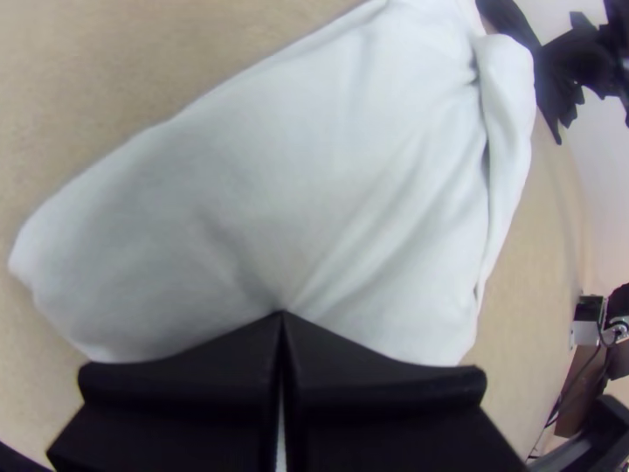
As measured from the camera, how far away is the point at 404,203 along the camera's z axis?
5.41 inches

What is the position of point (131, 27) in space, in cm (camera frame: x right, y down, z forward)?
(-6.0, -7.4, 7.1)

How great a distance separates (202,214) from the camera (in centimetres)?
8.9

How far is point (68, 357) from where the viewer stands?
61 millimetres

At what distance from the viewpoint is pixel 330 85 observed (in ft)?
0.389

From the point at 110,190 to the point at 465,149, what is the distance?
0.177 meters

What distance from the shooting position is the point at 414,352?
12.8cm

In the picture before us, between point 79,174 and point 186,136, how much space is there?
3.5 cm

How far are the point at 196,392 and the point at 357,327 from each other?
92mm

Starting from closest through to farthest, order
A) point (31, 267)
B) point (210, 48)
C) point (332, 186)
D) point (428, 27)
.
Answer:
point (31, 267) < point (210, 48) < point (332, 186) < point (428, 27)

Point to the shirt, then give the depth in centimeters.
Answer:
(337, 175), 11.9 centimeters

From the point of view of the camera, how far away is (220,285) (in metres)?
0.093

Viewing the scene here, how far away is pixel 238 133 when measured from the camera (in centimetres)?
9.4

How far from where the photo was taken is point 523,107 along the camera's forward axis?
0.160 metres

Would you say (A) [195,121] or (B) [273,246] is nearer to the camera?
(A) [195,121]

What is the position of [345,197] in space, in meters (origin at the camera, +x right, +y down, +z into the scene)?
(0.013, -0.015, 0.121)

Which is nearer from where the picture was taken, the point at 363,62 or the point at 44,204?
the point at 44,204

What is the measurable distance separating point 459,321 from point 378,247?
0.213 feet
